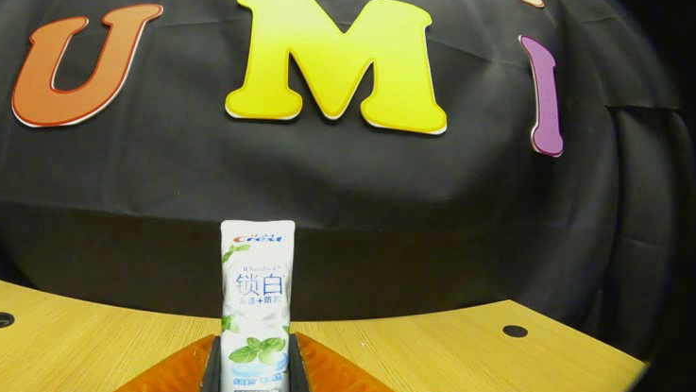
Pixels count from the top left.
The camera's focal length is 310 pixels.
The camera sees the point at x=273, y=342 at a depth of 108 mm.
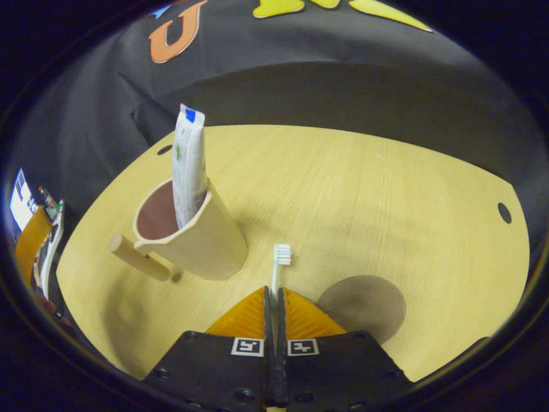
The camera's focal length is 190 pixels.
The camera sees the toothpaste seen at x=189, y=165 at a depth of 104 mm.
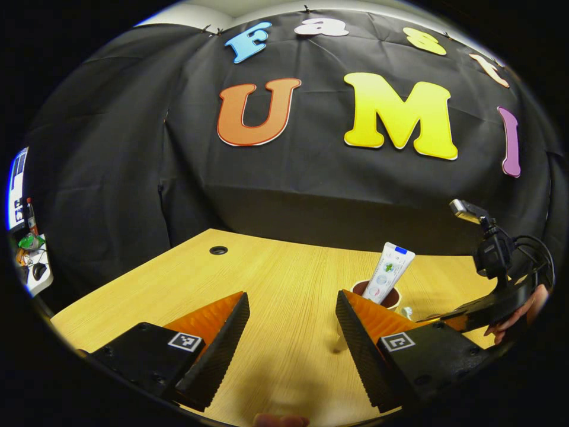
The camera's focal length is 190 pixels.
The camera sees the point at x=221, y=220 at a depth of 633 mm.
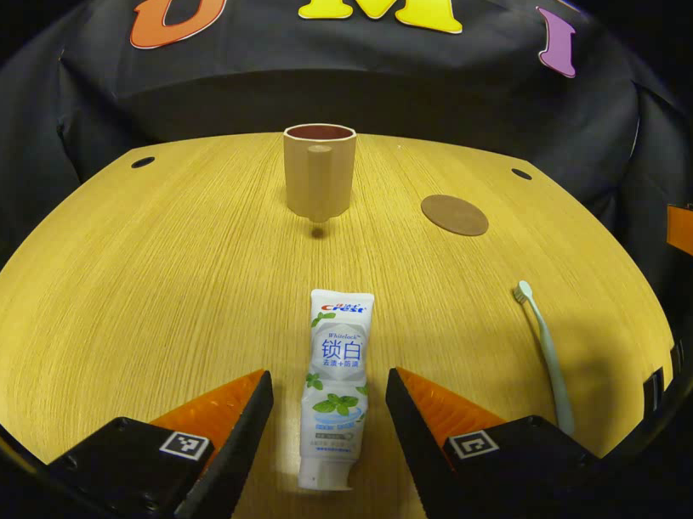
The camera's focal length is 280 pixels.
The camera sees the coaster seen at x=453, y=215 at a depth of 321 mm.
